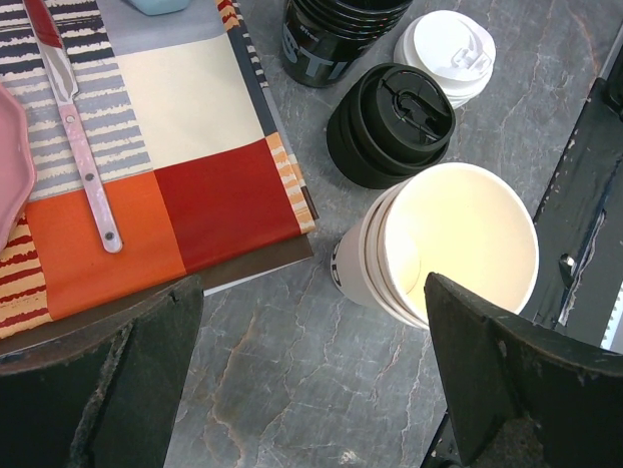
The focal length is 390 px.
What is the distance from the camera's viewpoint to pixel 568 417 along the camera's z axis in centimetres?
6.2

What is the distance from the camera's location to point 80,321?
278 millimetres

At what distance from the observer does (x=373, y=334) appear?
32.8 centimetres

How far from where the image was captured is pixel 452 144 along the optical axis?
0.375 m

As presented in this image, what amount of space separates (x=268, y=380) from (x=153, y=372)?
0.694 ft

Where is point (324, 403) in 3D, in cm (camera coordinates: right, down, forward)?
(1.0, 13.4, 31.0)

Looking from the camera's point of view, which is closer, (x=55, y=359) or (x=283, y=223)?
(x=55, y=359)

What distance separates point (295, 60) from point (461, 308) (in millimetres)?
266

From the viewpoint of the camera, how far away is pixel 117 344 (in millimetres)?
88

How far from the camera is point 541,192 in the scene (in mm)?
392

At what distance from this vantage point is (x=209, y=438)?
28.8 centimetres

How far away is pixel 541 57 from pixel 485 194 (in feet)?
1.015

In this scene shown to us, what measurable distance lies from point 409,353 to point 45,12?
397 mm

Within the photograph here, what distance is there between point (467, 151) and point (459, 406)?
316 millimetres

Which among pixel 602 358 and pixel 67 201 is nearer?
pixel 602 358

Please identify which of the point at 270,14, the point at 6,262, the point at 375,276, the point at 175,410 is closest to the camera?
the point at 175,410

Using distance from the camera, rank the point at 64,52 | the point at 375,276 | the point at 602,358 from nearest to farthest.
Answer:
the point at 602,358
the point at 375,276
the point at 64,52

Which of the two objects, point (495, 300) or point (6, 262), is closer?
point (495, 300)

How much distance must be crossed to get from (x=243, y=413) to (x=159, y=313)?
0.217 metres

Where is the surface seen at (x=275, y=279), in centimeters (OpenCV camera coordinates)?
(-2.8, 3.6, 31.7)

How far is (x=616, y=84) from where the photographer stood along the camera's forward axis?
0.429 metres

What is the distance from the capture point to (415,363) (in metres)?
0.333

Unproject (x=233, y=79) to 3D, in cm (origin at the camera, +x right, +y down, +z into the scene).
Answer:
(-6.5, -12.8, 32.7)
